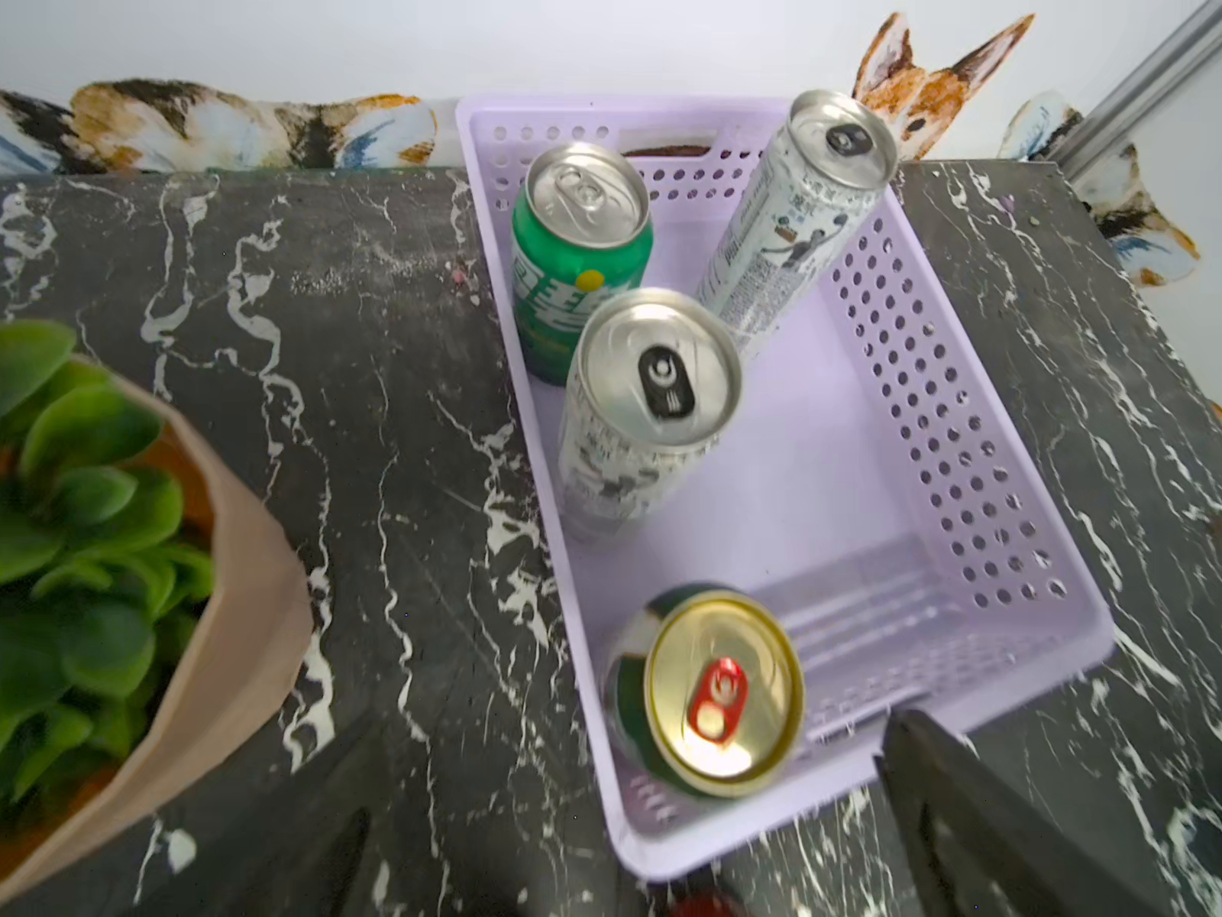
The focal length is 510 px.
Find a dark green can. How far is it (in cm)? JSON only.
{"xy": [583, 215], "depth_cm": 21.9}
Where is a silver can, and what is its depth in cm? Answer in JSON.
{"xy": [827, 163], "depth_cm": 22.0}
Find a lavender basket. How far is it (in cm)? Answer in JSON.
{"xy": [868, 504], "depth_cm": 33.4}
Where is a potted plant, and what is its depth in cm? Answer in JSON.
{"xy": [84, 498], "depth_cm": 11.4}
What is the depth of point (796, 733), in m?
0.164
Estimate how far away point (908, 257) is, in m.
0.317
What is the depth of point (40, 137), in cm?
29.4
